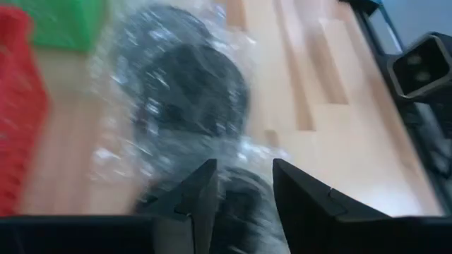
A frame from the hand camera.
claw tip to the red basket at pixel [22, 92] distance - 5 in.
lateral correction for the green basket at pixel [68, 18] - Left.
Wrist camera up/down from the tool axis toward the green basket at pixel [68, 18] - Up.
